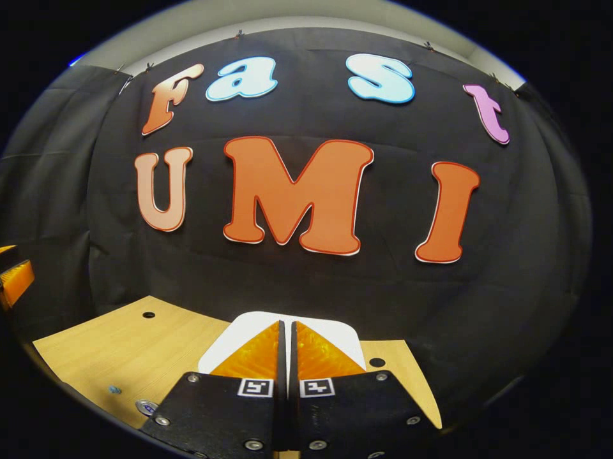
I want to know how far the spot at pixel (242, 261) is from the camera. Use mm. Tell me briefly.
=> Its depth is about 512 mm.
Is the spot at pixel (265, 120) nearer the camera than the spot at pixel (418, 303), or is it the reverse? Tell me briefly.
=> The nearer one is the spot at pixel (265, 120).
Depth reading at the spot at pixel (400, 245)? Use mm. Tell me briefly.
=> It's 443 mm away.
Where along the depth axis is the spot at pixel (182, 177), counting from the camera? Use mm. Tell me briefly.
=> Looks like 467 mm.
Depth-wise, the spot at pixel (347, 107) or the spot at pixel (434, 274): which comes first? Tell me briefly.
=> the spot at pixel (347, 107)
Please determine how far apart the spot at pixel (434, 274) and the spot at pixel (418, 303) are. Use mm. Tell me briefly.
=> Around 109 mm.
